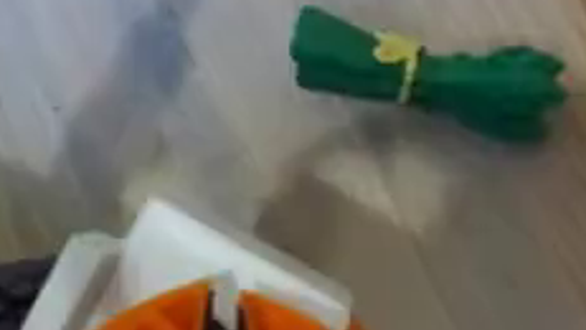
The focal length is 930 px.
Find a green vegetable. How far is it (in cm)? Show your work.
Pixel: (429, 69)
Edge pixels: (290, 51), (562, 102)
Size in the image = √((562 - 290)² + (102 - 51)²) = 277 px
Actual size ≈ 9.3 cm
Depth = focal length × actual size / size in the image = 930 × 9.3 / 277 = 31.2 cm
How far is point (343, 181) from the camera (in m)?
0.350
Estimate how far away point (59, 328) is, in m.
0.191
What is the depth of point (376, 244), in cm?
35.0
